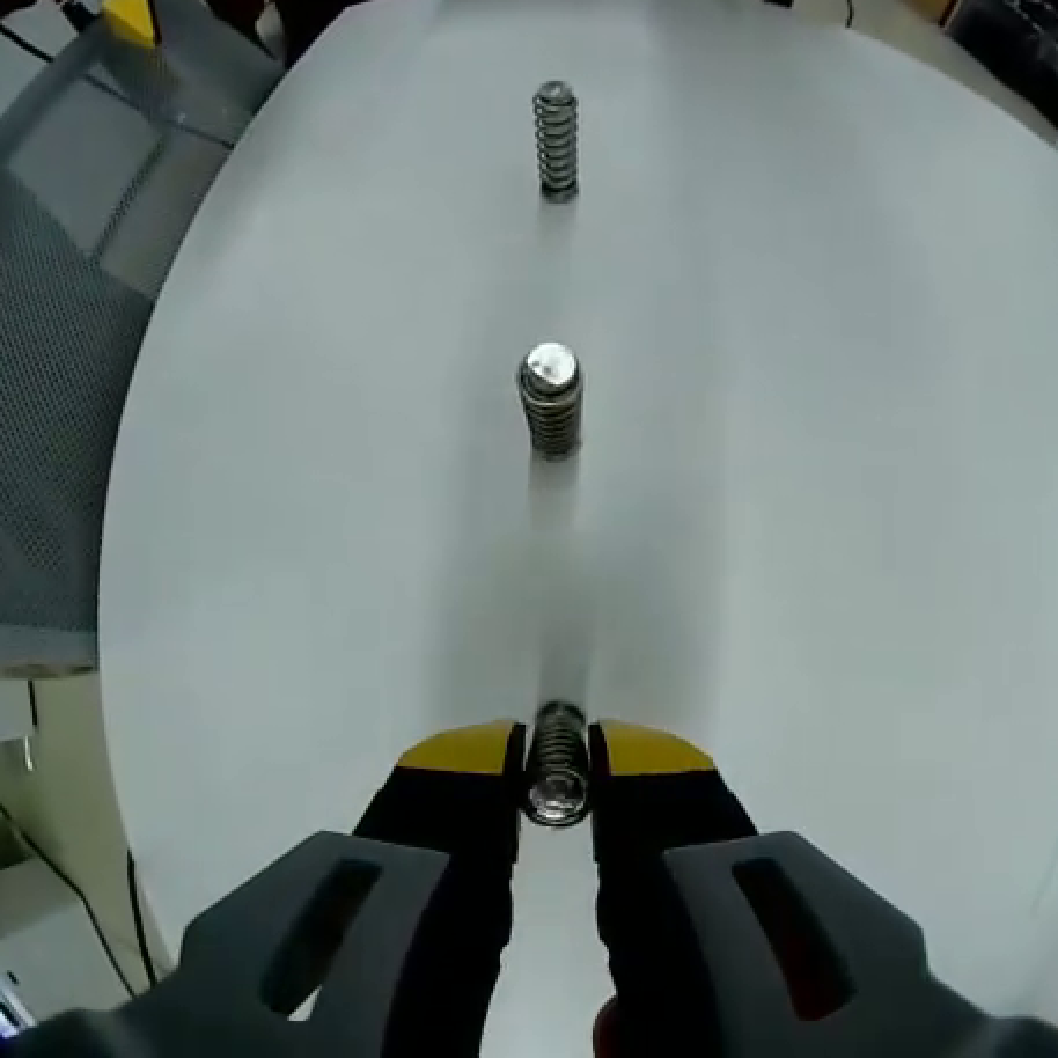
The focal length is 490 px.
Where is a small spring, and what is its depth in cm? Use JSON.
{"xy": [552, 385], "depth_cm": 10.6}
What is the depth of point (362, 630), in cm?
15.7
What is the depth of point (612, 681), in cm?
15.1
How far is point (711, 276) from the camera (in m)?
0.171
